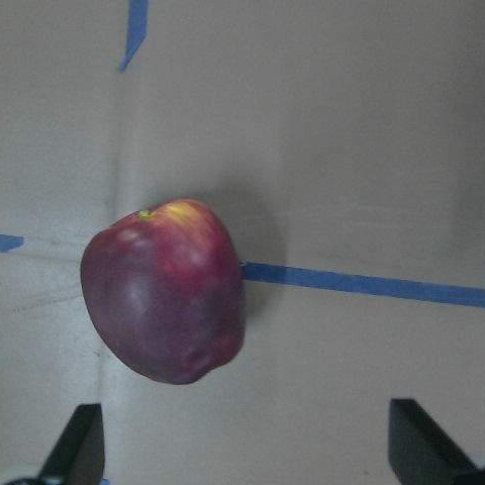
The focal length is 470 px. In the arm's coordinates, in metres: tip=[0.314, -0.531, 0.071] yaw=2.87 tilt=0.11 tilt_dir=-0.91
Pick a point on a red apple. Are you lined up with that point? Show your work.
Red apple: at (162, 277)
Where the gripper would land: (245, 349)
Error right in the picture ≈ -0.032 m
Error up in the picture ≈ 0.043 m
Picture right, in the arm's axes = (cos(yaw), sin(yaw)) = (cos(2.87), sin(2.87)) = (-0.963, 0.268)
Picture up, in the arm's axes = (-sin(yaw), cos(yaw)) = (-0.268, -0.963)
Move = error right · picture right + error up · picture up = -0.032 · (-0.963, 0.268) + 0.043 · (-0.268, -0.963) = (0.019, -0.050) m
New position = tip + move = (0.314, -0.531) + (0.019, -0.050) = (0.333, -0.581) m
Length of the move = √(0.019² + (-0.050)²) = 0.053 m
Lined up (within 0.02 m)? 0.053 ≥ 0.02, so no
